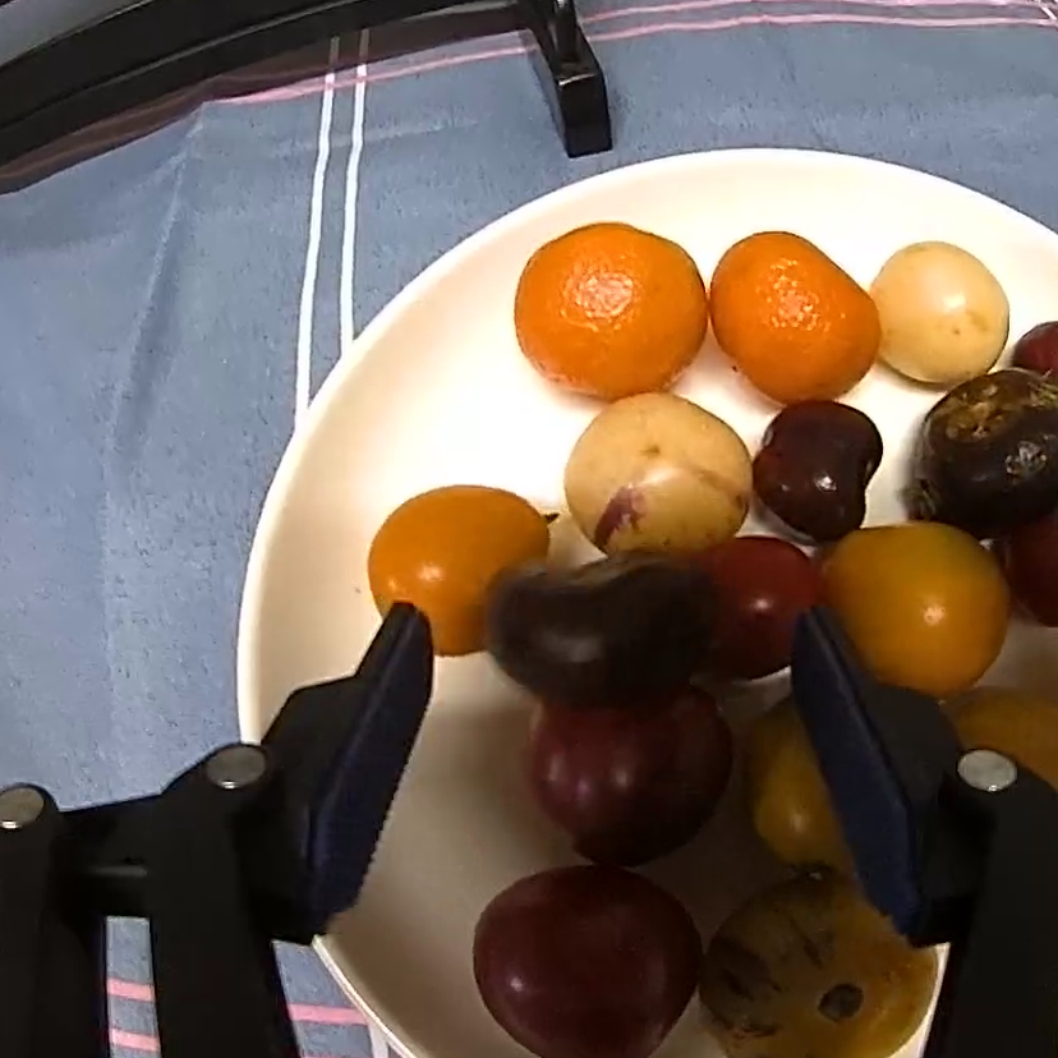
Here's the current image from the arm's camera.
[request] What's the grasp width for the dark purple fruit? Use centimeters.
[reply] 2.4 cm.
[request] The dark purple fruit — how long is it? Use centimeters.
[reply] 3.8 cm.
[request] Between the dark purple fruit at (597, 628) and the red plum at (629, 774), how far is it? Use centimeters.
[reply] 3.0 cm.
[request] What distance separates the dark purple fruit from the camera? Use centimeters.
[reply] 11.9 cm.
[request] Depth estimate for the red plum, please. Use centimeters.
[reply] 12.5 cm.
